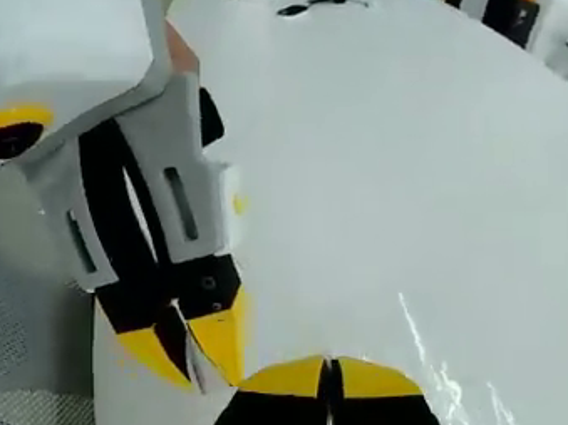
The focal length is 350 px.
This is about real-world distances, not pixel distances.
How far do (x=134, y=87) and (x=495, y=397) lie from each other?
1.002ft

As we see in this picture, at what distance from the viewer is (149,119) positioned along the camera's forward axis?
0.12 metres

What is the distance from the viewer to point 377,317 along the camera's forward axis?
26.7cm

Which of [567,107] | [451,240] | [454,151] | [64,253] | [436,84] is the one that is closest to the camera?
[64,253]

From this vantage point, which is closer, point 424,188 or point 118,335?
point 118,335

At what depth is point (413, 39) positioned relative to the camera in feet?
2.54

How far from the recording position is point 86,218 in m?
0.13

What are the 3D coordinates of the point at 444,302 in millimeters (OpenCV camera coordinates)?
(138, 81, 279)

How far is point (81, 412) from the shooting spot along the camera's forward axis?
193 millimetres

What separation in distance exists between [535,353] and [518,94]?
2.097 ft

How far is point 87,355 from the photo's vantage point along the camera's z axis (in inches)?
8.89

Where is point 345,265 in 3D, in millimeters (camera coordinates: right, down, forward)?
(53, 46, 301)

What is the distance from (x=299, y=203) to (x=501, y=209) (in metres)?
0.25

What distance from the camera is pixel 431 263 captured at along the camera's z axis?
0.31m

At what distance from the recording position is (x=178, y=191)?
0.13 meters

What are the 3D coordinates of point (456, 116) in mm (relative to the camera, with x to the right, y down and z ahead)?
(278, -155, 510)

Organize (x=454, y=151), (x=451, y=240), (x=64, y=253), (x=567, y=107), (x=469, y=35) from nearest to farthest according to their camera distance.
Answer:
(x=64, y=253)
(x=451, y=240)
(x=454, y=151)
(x=567, y=107)
(x=469, y=35)

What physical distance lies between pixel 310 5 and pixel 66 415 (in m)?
1.02

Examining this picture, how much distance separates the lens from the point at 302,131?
43.1 cm

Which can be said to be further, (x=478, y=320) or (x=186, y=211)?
(x=478, y=320)

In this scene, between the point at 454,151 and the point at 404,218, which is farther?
the point at 454,151

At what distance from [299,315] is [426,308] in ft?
0.35

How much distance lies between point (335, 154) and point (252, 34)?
1.356 ft
